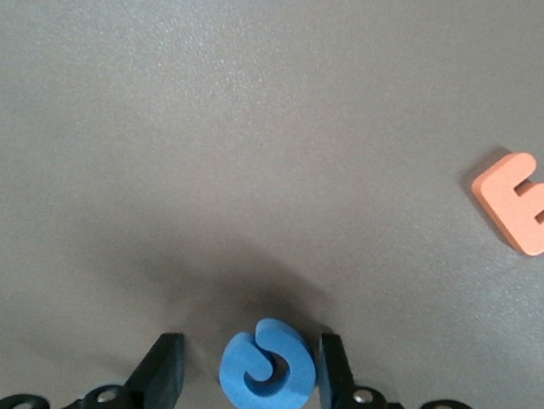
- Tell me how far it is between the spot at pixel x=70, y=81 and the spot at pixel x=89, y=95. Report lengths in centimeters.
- 0.8 cm.
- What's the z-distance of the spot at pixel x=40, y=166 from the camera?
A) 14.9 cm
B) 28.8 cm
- A) 14.9 cm
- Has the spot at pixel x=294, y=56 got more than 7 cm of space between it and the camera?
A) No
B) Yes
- B) Yes
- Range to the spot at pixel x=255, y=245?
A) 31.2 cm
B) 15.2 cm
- B) 15.2 cm
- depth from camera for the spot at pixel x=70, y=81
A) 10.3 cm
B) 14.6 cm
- B) 14.6 cm
